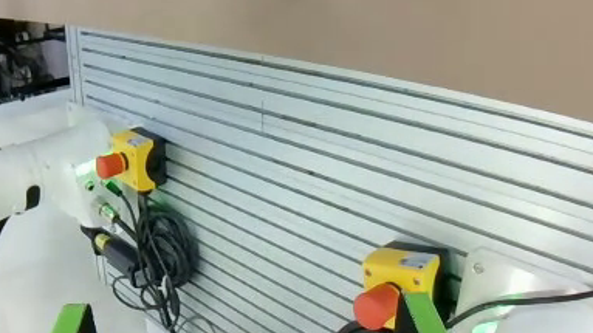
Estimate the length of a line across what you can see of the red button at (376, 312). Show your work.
Real size ≈ 4.2 cm
Edges: (376, 285), (376, 329)
Size in pixels = 329 − 285 = 44 px
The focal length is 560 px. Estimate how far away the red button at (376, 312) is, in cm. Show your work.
Distance = focal length × real size ÷ size in pixels = 560 × 4.2 ÷ 44 = 53.5 cm
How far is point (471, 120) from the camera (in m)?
0.49
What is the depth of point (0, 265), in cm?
131.3
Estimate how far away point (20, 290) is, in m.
1.34
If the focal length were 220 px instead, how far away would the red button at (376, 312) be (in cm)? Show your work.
Distance = focal length × real size ÷ size in pixels = 220 × 4.2 ÷ 44 = 21.0 cm
